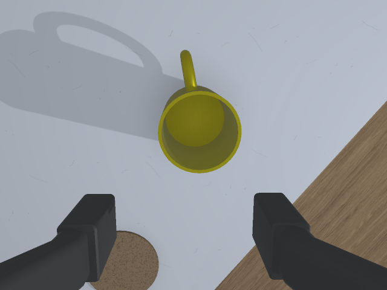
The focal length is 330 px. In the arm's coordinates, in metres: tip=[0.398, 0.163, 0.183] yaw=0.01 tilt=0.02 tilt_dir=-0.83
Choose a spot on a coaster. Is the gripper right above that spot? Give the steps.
Coaster: at (129, 264)
Where the gripper would land: (180, 112)
Gap right in the picture ≈ -0.065 m
Gap up in the picture ≈ -0.191 m
Picture right, in the arm's axes = (cos(yaw), sin(yaw)) = (cos(0.01), sin(0.01)) = (1.000, 0.010)
Picture up, in the arm's axes = (-sin(yaw), cos(yaw)) = (-0.010, 1.000)
Move = gap right × picture right + gap up × picture up = -0.065 × (1.000, 0.010) + (-0.191) × (-0.010, 1.000) = (-0.063, -0.192) m
Goal = tip + move = (0.398, 0.163) + (-0.063, -0.192) = (0.335, -0.029) m
Length of the move = √((-0.063)² + (-0.192)²) = 0.202 m
Lined up (within 0.02 m)? 0.202 ≥ 0.02, so no
